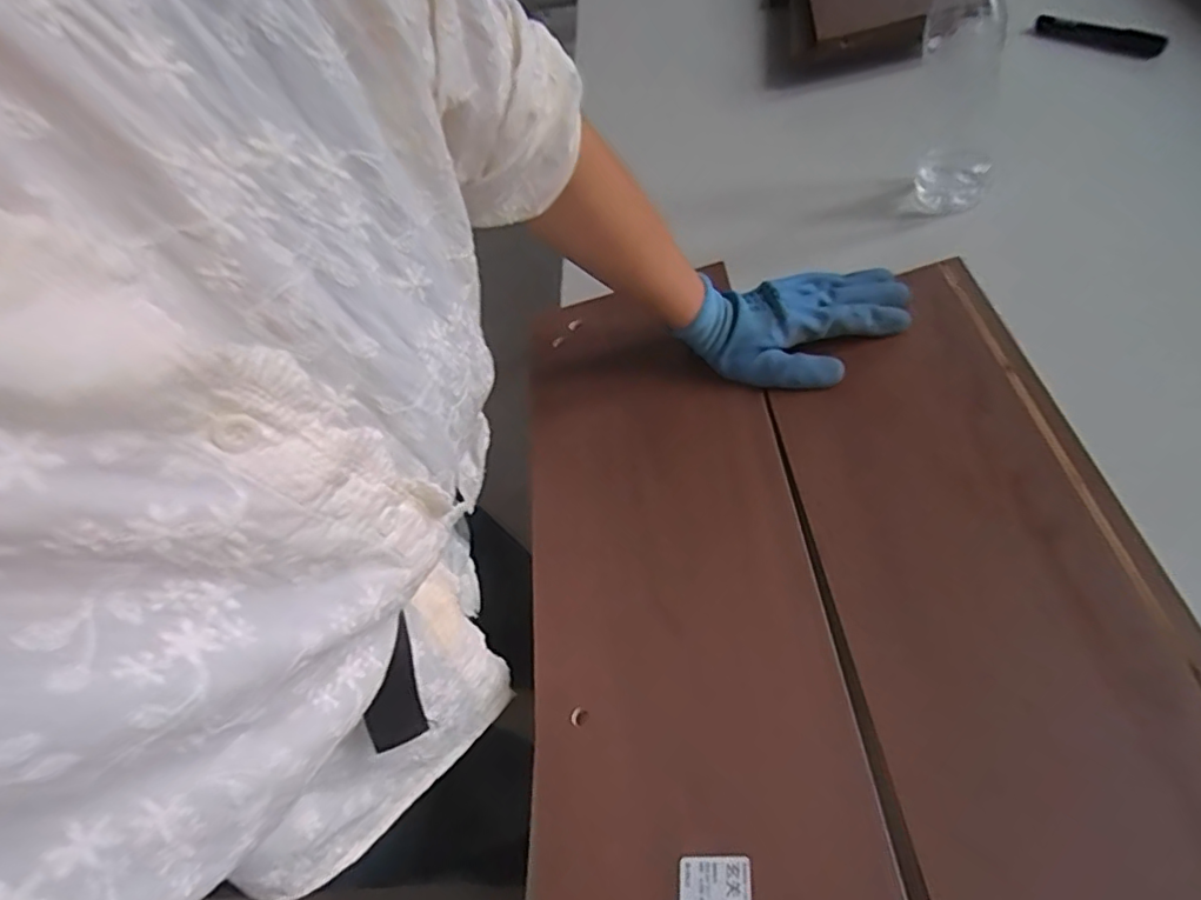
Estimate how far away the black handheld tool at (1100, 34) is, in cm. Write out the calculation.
Edge pixels: (1033, 23), (1164, 50)
Real span parallel to the image plane ≈ 14.3 cm
Span in pixels = √((1164 − 1033)² + (50 − 23)²) = 134 px
Focal length ≈ 670 px
Depth = focal length × real span ÷ span in pixels = 670 × 14.3 ÷ 134 = 71.5 cm
